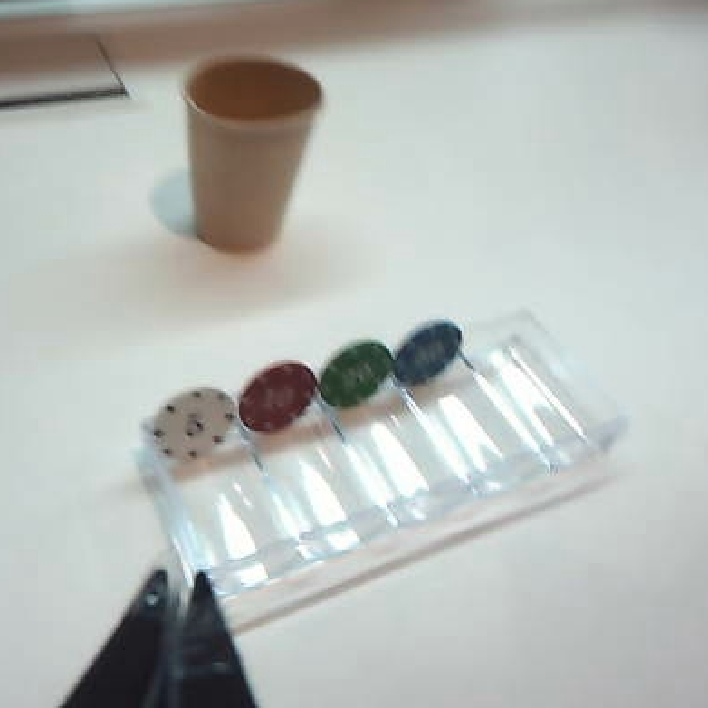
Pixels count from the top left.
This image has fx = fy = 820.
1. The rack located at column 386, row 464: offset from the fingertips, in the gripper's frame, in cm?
Right: 6.5 cm, down: 17.2 cm and forward: 21.6 cm.
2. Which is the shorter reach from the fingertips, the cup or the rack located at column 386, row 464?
The rack.
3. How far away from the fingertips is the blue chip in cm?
30.9 cm.
